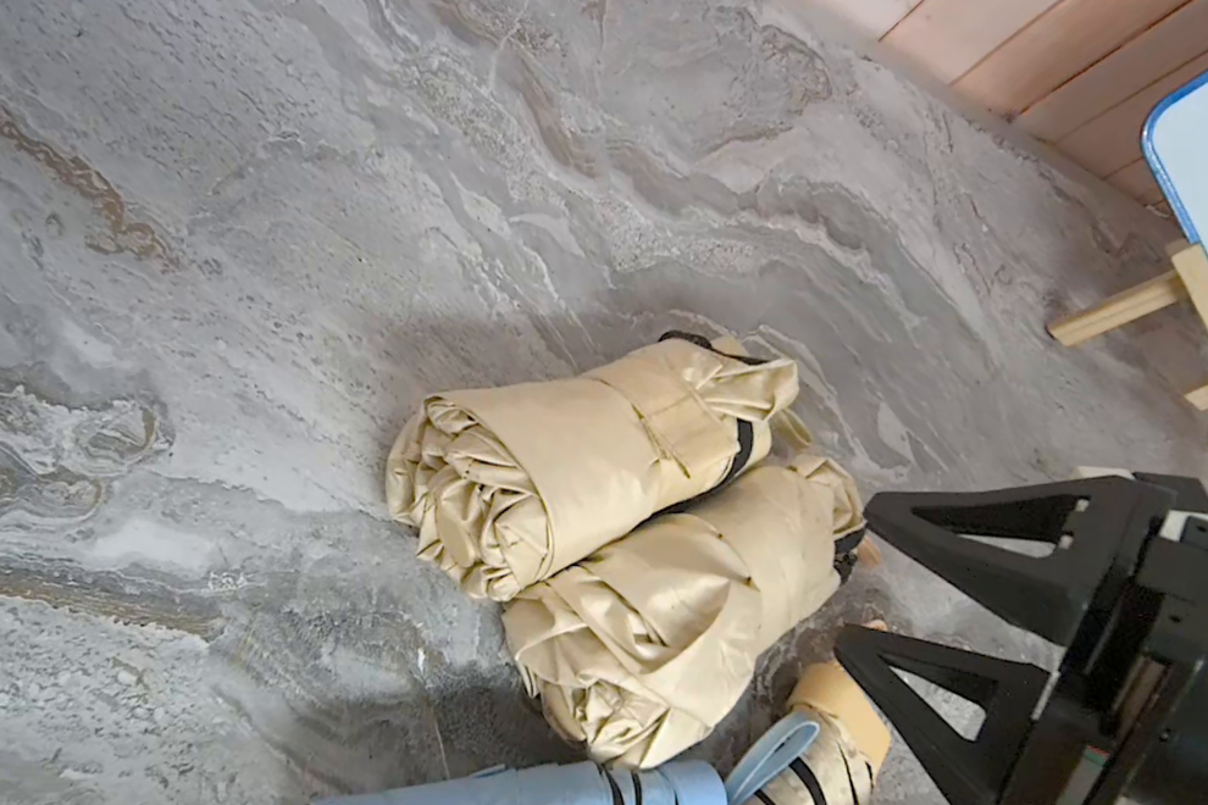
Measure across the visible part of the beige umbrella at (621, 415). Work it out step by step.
True size ≈ 13.7 cm
Edge pixels: (416, 527), (740, 351)
Size in pixels = sqrt((740 - 416)^2 + (527 - 351)^2) = 369 px
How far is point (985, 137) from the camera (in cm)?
52.6
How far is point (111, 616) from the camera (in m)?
0.253
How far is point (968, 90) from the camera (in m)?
0.538
